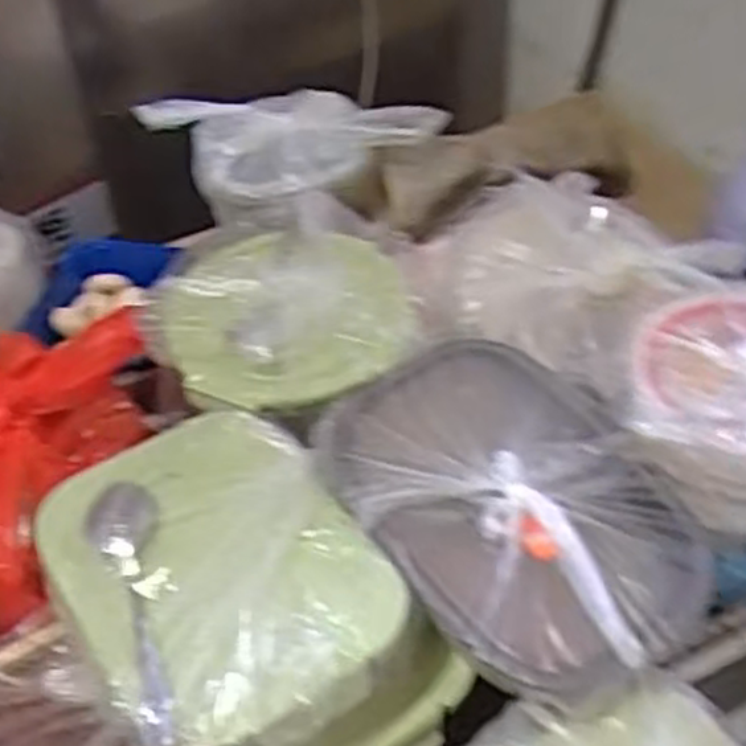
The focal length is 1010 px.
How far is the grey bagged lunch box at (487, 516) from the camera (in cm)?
56.2
